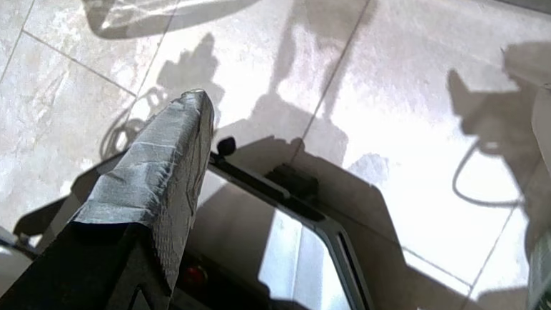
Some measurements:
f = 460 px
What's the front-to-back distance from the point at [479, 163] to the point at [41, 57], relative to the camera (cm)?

37.4

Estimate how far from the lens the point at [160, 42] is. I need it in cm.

89.7

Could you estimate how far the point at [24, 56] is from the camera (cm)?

105.7

